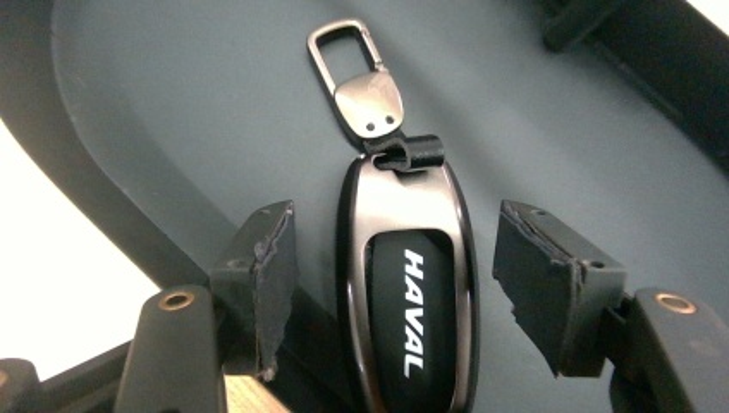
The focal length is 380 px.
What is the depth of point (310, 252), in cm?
12.3
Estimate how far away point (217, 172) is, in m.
0.124
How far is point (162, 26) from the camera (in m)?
0.128
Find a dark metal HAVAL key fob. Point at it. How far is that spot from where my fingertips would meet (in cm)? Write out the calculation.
Where the fingertips would meet: at (393, 228), depth ≈ 11.2 cm
Dark metal HAVAL key fob: at (406, 258), depth ≈ 10.7 cm
Forward = object depth − fingertip depth = 10.7 − 11.2 = -0.5 cm
Right of the fingertips ≈ 0.3 cm
Down from the fingertips ≈ 0.9 cm
Distance = √(forward² + right² + down²) = √((-0.5)² + 0.3² + 0.9²) = 1.1 cm
